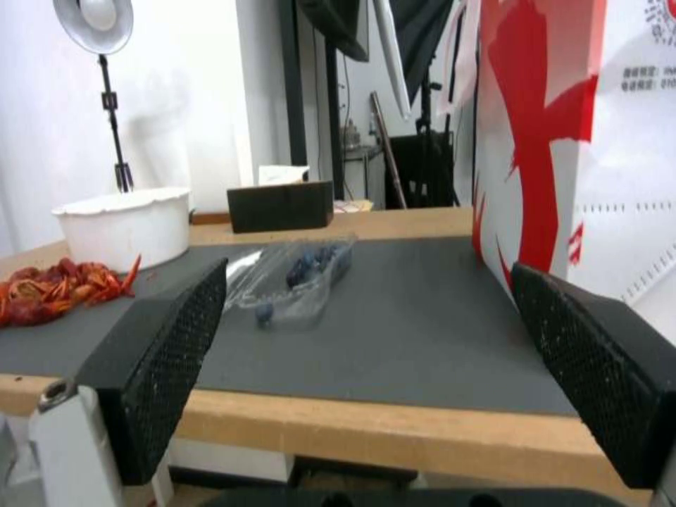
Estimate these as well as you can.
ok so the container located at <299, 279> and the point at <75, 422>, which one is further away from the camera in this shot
the container located at <299, 279>
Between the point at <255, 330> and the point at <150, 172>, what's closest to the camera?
the point at <255, 330>
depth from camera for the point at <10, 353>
37.7 cm
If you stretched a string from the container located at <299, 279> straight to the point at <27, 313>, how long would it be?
34.6 cm
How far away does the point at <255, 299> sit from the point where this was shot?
43.1 cm
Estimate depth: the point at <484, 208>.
40.5 cm
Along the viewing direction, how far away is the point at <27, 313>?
42.6 cm
